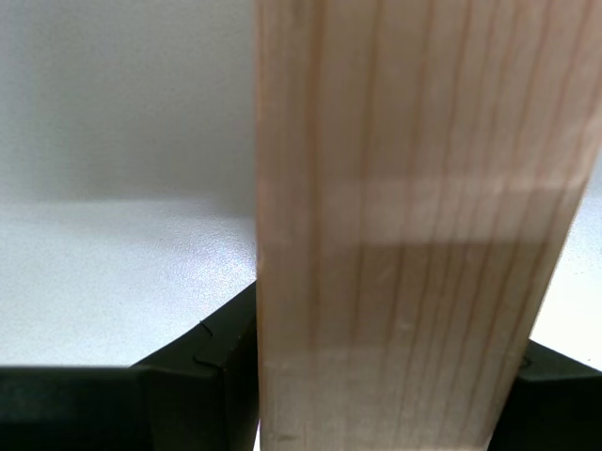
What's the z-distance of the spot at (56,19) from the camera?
~10.0 cm
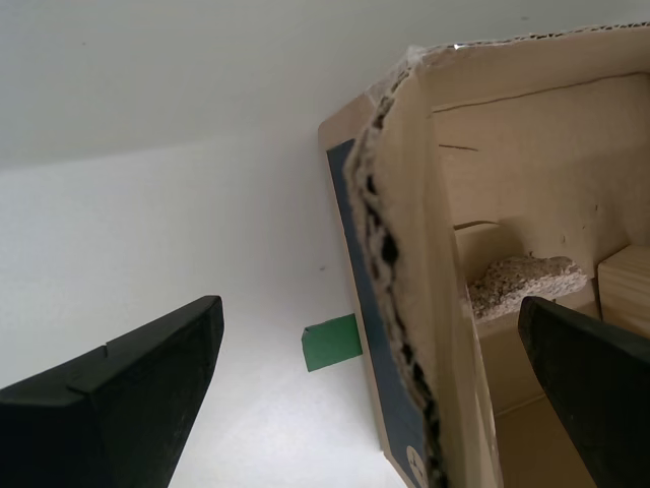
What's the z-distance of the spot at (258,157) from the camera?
~20.3 cm
